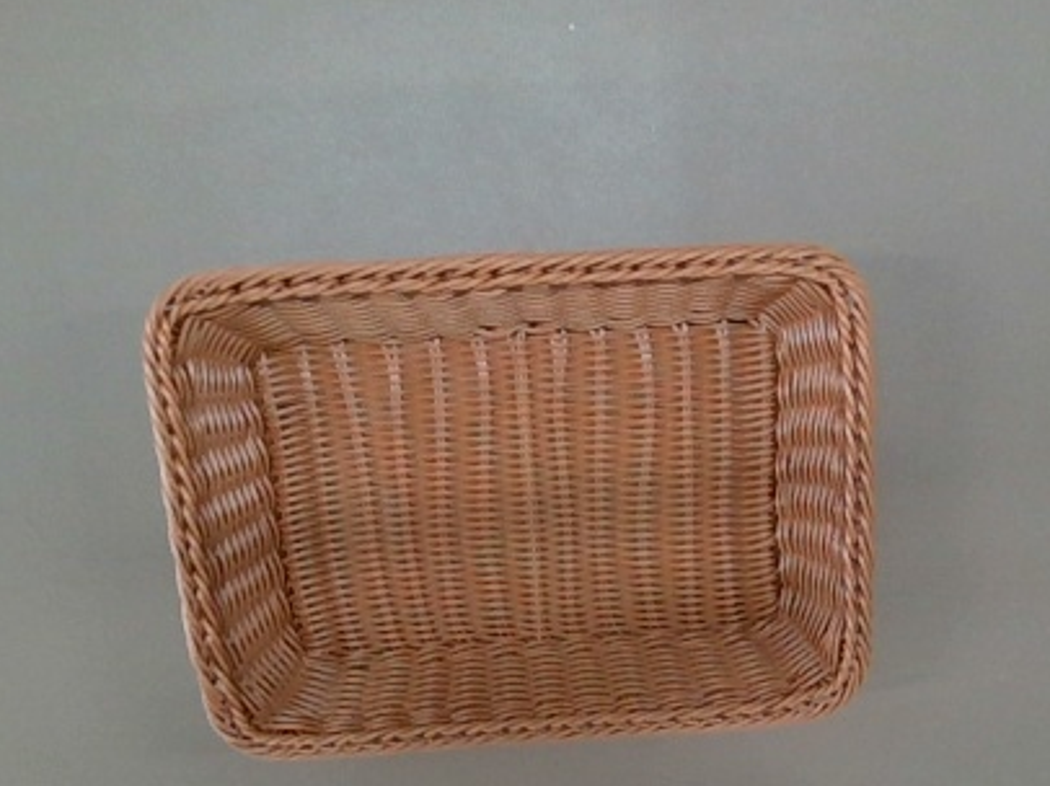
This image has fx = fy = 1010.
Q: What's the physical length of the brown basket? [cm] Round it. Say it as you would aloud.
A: thirty-four centimetres
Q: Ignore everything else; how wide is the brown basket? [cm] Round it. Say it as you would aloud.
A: twenty-four centimetres
